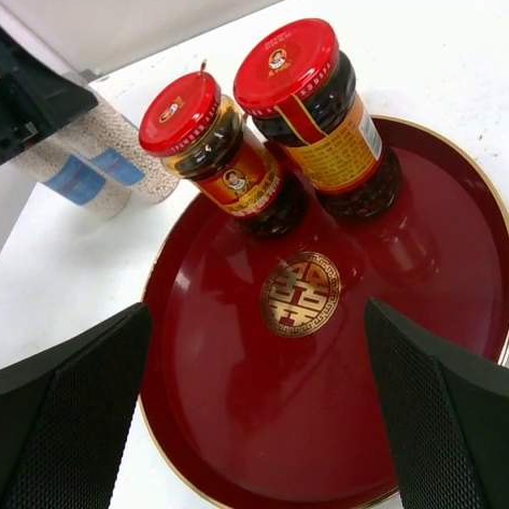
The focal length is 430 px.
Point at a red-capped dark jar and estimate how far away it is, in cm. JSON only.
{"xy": [294, 84], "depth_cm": 22.0}
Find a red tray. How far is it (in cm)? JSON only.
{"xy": [260, 406], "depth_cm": 30.2}
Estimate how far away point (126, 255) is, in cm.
47.9
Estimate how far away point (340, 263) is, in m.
0.319
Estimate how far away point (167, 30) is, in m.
0.686
